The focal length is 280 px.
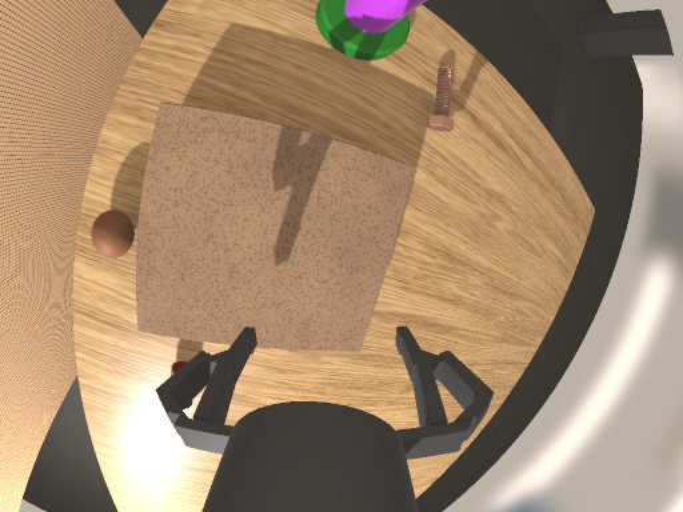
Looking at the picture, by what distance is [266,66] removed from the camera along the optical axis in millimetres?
193

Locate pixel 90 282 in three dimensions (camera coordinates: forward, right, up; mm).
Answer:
(190, -242, -25)

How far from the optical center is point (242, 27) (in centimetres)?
17.3

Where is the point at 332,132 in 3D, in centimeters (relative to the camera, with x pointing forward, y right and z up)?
(23.1, -0.8, 11.0)

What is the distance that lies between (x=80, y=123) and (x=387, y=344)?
821 millimetres

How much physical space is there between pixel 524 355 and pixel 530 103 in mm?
1569

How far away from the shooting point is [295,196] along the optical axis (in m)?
0.191

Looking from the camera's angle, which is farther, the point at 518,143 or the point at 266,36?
the point at 518,143

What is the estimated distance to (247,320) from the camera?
20.7 cm

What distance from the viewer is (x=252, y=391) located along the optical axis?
0.284 metres

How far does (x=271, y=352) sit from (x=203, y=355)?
14.7 cm

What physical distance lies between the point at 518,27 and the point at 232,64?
195.0 centimetres

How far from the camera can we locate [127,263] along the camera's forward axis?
7.91 inches

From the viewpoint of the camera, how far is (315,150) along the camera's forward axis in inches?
7.29

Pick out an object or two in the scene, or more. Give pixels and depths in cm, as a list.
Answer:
- ball (112, 234): 16.0 cm
- bolt (442, 102): 23.6 cm
- box (263, 232): 19.1 cm

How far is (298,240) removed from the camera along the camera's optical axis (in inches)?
7.93

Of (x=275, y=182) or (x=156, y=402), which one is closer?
(x=275, y=182)

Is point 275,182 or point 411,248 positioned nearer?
point 275,182
